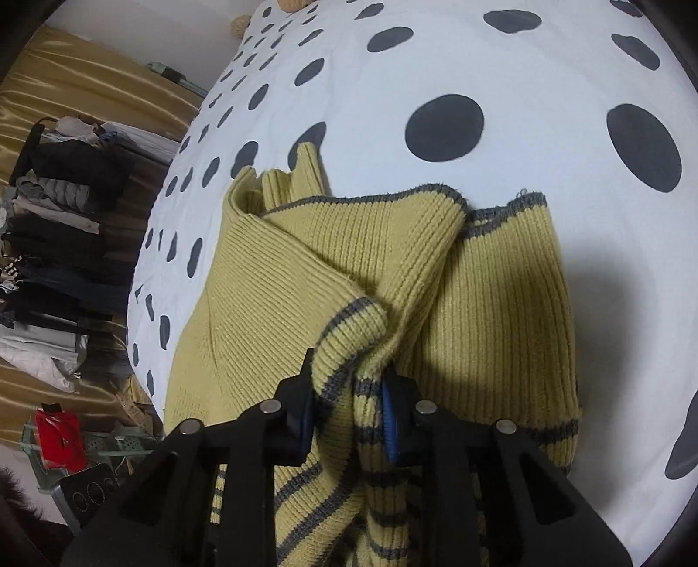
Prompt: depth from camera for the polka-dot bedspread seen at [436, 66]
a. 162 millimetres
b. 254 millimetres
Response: a

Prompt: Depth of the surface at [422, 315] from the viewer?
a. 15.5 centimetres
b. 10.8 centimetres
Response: b

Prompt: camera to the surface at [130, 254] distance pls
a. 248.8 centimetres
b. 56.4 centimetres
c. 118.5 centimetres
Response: c

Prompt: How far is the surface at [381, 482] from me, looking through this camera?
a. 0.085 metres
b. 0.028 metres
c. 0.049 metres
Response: a

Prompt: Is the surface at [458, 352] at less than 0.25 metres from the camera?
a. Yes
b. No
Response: a

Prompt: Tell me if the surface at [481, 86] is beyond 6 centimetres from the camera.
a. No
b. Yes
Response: b

